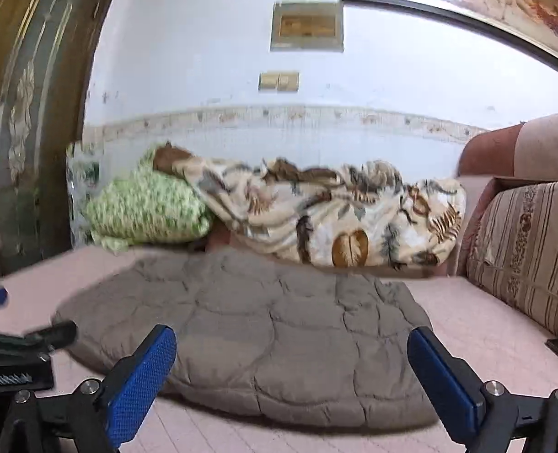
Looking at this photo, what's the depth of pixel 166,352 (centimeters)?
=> 9.8 cm
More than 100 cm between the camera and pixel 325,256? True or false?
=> False
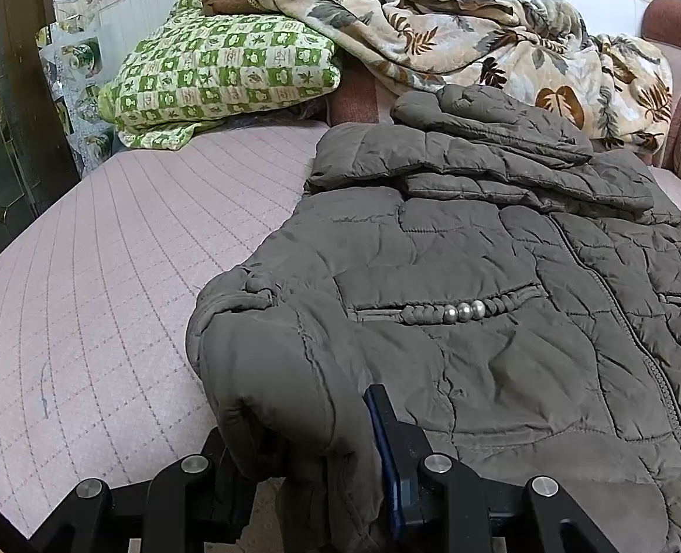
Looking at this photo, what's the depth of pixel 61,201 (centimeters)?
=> 53.4 cm
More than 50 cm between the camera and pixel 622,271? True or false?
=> False
